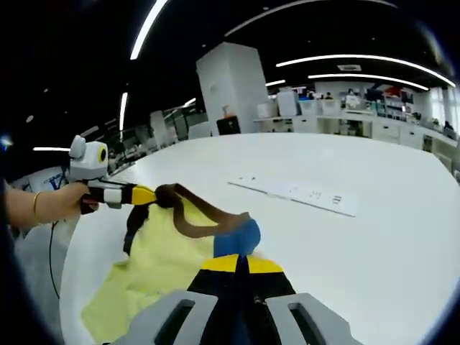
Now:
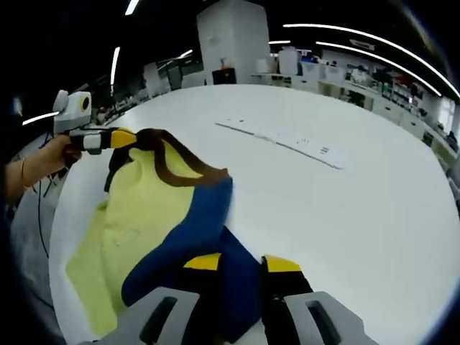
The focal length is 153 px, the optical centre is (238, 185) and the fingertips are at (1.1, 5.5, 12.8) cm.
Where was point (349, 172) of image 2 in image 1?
[362, 217]
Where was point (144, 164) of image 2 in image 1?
[163, 221]
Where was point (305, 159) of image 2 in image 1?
[319, 213]
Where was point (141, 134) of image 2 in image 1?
[159, 191]
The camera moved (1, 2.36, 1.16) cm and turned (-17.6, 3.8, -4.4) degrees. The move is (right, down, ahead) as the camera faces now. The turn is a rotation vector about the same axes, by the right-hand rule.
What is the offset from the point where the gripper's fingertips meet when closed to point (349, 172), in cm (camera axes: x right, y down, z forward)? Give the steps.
In image 1: (362, 217)
Lens distortion: too large to triangulate
Estimated depth ≈ 17.9 cm
Right of the camera ≈ 16.2 cm
Down from the camera ≈ -1.8 cm
Offset = (right, down, depth) − fingertips = (16.2, -1.8, 17.9) − (1.1, 5.5, 12.8) = (15.1, -7.3, 5.1) cm
Is that point where the fingertips would close? no
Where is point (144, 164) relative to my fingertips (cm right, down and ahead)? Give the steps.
In image 1: (163, 221)
Lens distortion: too large to triangulate
Estimated depth ≈ 19.8 cm
Right of the camera ≈ -14.3 cm
Down from the camera ≈ -3.2 cm
Offset = (right, down, depth) − fingertips = (-14.3, -3.2, 19.8) − (1.1, 5.5, 12.8) = (-15.4, -8.7, 7.0) cm
Is that point where the fingertips would close? no
